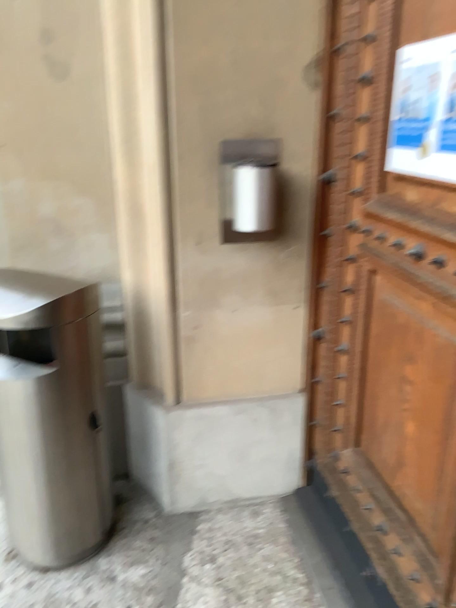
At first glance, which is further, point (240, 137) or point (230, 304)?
point (230, 304)

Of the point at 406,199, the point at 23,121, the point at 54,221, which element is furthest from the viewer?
the point at 54,221

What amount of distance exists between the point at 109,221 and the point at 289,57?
3.05 feet

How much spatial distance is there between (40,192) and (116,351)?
0.71 metres

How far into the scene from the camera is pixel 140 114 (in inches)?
67.7

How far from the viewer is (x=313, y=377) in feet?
6.42

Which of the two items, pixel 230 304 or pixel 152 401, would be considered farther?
pixel 152 401

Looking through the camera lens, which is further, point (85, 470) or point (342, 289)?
point (85, 470)

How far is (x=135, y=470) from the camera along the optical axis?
2217mm

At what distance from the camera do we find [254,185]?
62.6 inches

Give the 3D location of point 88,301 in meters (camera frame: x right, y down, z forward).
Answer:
(-0.45, 0.01, 1.65)

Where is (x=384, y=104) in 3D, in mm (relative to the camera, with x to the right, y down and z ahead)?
(419, -512, 1339)

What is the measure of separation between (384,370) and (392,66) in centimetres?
82

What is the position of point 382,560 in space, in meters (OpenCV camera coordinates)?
(0.45, 0.77, 1.47)

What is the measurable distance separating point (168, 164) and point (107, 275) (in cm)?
65

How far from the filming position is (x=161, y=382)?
1970 millimetres

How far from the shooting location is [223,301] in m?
1.87

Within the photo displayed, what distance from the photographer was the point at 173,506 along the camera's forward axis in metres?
2.08

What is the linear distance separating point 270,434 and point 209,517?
42 centimetres

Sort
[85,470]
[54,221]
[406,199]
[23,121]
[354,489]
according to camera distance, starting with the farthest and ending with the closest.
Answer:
[54,221] → [23,121] → [85,470] → [354,489] → [406,199]

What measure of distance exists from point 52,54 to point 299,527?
79.1 inches

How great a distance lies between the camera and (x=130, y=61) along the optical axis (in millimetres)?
1683

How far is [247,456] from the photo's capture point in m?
2.08
